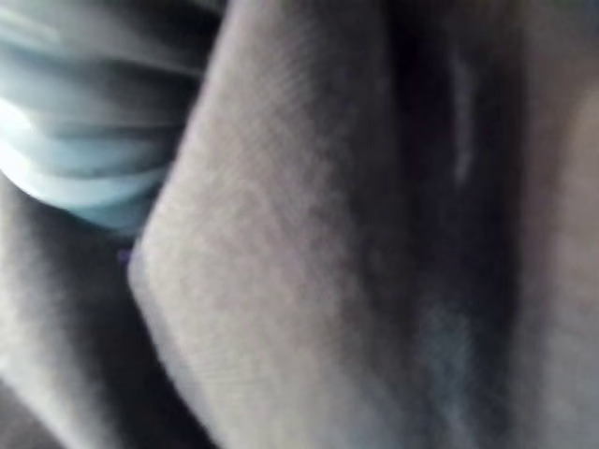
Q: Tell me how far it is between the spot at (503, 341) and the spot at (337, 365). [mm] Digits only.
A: 26
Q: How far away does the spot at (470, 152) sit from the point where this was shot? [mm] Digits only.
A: 60
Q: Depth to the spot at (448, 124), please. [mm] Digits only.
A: 60
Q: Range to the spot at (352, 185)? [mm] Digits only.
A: 40
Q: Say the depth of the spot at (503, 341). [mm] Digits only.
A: 44
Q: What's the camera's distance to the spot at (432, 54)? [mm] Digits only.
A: 54
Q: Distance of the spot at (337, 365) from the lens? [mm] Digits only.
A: 40
